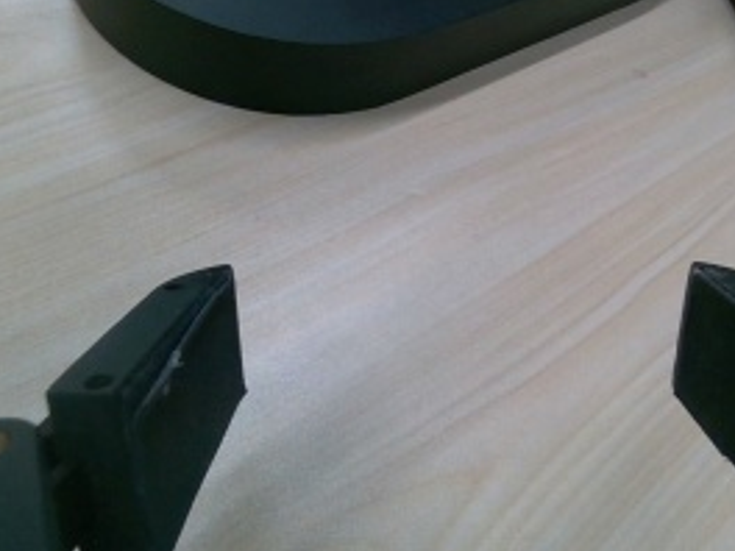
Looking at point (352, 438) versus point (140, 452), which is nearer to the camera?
point (140, 452)

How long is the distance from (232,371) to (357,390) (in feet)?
0.203

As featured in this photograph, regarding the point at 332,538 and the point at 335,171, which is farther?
the point at 335,171

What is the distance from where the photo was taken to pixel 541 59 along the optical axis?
0.766 ft

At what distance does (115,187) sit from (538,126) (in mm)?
142

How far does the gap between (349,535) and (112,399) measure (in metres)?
0.089

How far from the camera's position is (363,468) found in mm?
146

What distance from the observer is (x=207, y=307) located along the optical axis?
88 mm

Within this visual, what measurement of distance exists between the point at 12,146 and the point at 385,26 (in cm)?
13.1

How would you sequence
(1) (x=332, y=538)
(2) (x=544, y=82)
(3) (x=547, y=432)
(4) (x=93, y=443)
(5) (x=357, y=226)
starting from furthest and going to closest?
(2) (x=544, y=82) → (5) (x=357, y=226) → (3) (x=547, y=432) → (1) (x=332, y=538) → (4) (x=93, y=443)

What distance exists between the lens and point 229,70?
18.0 cm

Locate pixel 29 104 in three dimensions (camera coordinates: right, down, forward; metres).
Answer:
(-0.098, -0.050, 0.178)

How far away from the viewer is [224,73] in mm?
181

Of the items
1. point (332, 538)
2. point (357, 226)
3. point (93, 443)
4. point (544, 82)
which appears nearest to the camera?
point (93, 443)

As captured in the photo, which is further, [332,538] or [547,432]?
[547,432]

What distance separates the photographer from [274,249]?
0.559 feet

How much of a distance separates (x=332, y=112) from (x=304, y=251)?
0.176ft

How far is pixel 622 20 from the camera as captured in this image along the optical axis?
0.258 metres

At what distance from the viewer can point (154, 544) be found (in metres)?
0.071

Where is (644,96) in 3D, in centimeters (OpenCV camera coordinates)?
(11.2, -7.2, 23.5)

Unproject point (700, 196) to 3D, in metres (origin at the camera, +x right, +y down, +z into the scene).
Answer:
(0.122, -0.029, 0.213)

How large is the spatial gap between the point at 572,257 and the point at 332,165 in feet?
0.265

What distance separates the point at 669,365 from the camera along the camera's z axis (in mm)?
175
